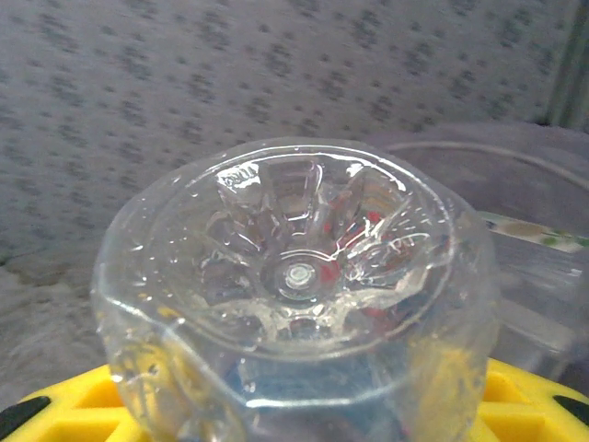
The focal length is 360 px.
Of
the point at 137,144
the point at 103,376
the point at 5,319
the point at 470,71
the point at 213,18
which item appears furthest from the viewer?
the point at 5,319

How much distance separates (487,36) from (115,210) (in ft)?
2.30

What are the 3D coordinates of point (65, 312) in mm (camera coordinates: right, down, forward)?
(-446, 177, 690)

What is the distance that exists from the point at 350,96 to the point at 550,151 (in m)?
0.34

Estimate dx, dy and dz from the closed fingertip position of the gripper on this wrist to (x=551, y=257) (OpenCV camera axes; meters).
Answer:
(0.138, -0.016, 0.099)

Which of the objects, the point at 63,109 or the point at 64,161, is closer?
the point at 63,109

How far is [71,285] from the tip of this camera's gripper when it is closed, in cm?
78.3

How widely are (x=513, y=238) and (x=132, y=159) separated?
58.0 centimetres

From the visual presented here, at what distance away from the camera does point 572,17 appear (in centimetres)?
43.5

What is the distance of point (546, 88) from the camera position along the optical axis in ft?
1.71

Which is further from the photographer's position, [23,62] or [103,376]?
[23,62]

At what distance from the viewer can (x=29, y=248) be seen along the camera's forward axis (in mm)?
833

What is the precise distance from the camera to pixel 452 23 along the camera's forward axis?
43.6 cm

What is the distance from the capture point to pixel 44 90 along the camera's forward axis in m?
0.49

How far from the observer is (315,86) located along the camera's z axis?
50.3 cm

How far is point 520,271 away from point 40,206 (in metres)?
0.81

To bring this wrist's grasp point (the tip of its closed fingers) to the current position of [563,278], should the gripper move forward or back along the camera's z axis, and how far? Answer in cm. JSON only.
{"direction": "forward", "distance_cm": 9.3}

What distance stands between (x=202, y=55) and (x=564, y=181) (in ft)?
1.37

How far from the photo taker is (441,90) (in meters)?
0.52

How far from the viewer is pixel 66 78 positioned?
47.5 cm

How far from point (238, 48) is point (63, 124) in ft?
0.99

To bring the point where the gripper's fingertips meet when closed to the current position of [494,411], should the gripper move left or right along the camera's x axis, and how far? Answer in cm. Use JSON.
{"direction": "right", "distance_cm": 3.1}

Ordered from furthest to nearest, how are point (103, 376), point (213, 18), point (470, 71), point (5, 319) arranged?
point (5, 319), point (470, 71), point (213, 18), point (103, 376)

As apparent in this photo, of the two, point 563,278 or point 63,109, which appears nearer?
point 563,278

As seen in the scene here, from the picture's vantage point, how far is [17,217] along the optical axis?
0.73 meters

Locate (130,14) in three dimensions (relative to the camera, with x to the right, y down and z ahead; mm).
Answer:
(-191, -239, 410)

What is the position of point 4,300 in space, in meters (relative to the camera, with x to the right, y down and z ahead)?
(-0.632, 0.172, 0.771)
